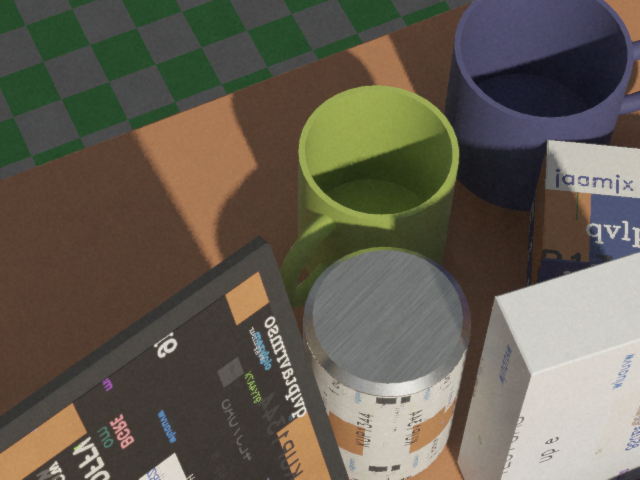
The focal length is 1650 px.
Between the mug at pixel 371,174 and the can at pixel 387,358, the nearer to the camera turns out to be the can.
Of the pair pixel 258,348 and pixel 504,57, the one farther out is pixel 504,57.
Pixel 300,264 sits 784 millimetres from the camera.
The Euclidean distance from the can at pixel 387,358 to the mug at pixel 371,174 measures 188 millimetres.
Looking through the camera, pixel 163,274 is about 858 millimetres away.
